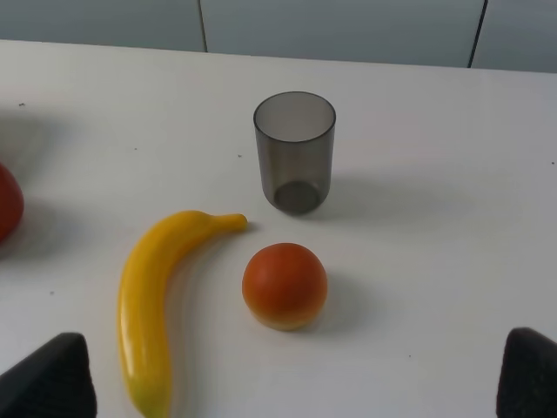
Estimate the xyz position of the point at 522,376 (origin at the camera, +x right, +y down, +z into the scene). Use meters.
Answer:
(0.049, 0.034, 0.108)

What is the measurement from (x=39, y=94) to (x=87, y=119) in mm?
82

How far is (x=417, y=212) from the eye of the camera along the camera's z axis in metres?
0.499

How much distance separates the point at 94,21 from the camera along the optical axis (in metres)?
0.863

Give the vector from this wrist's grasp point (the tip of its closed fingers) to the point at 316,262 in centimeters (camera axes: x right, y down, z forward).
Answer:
(2.4, 1.0, 27.7)

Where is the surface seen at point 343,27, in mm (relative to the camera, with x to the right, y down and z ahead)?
(93, -269, 786)

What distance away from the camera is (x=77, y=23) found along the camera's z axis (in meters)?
0.872

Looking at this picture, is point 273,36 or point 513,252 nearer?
point 513,252

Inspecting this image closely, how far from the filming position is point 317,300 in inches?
15.34

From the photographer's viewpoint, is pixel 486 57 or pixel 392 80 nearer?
pixel 392 80

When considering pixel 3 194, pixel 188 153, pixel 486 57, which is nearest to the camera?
pixel 3 194

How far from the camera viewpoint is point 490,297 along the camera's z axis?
17.25 inches

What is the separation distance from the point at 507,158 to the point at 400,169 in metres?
0.112

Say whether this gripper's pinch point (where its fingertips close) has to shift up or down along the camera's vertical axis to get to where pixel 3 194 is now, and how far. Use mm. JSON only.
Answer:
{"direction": "up", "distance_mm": 43}

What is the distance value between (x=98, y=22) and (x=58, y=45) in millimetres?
190

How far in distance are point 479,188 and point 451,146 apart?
0.062m

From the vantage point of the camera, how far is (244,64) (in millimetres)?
662

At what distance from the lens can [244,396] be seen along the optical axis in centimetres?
38.5

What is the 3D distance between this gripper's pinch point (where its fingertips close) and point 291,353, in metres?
0.296

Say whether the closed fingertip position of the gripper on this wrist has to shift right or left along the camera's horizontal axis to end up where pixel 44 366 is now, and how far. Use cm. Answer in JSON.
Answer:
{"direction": "left", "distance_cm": 4.6}

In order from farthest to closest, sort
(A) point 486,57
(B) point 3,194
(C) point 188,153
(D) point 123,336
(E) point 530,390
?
(A) point 486,57 > (C) point 188,153 > (B) point 3,194 > (D) point 123,336 > (E) point 530,390

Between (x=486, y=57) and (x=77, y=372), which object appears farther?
(x=486, y=57)

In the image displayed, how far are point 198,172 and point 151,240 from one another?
0.418ft

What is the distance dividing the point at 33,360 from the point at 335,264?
374 mm

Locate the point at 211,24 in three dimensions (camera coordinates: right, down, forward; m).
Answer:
(-0.106, -0.286, 0.823)

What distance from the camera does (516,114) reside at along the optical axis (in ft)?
1.944

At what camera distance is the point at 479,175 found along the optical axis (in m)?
0.530
